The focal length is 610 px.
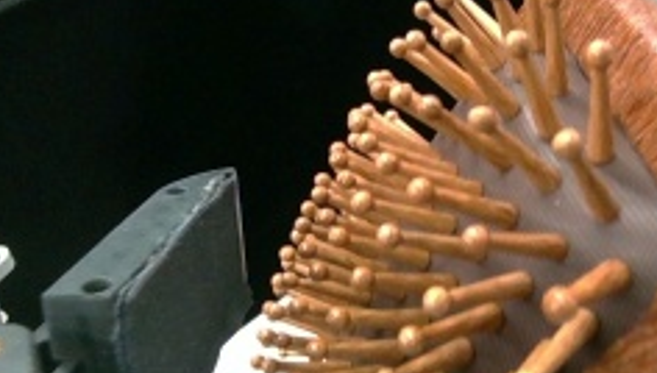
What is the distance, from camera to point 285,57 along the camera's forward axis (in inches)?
53.22

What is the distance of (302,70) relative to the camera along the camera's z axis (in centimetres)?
137.4

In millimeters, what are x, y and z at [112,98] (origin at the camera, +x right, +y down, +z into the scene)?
(-406, -170, 1221)

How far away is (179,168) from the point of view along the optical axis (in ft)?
4.273

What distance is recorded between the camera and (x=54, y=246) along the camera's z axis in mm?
1235

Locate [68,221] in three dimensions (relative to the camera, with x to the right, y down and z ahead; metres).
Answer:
(-0.487, 0.064, 1.234)

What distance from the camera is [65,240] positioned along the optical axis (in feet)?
4.068

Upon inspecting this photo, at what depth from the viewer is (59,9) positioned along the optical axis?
1147 mm

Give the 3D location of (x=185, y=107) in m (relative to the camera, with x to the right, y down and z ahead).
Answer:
(-0.285, -0.163, 1.281)

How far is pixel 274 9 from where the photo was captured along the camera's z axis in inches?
52.08

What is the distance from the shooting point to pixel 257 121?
1.354 m

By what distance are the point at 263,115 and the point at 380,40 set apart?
339mm

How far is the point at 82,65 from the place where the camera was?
1.184 metres
